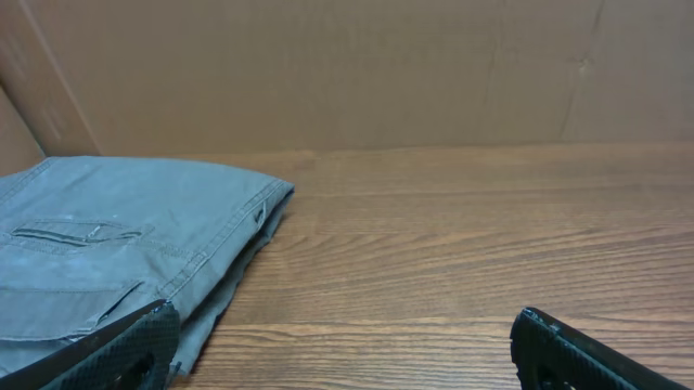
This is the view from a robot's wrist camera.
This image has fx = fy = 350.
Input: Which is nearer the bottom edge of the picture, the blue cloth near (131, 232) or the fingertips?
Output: The fingertips are nearer the bottom of the picture than the blue cloth near (131, 232).
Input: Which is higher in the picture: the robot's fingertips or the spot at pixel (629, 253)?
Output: The spot at pixel (629, 253) is higher in the picture.
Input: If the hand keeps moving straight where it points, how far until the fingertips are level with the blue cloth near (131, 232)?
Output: The approach-axis offset between the TCP and the blue cloth is 7 inches.
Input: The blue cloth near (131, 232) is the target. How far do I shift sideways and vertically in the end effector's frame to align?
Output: To line the gripper up with the blue cloth near (131, 232) in its own frame, it should move 7 inches left and 4 inches down.
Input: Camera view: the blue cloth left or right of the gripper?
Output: To bring the tool in line with the blue cloth, nudge it left.
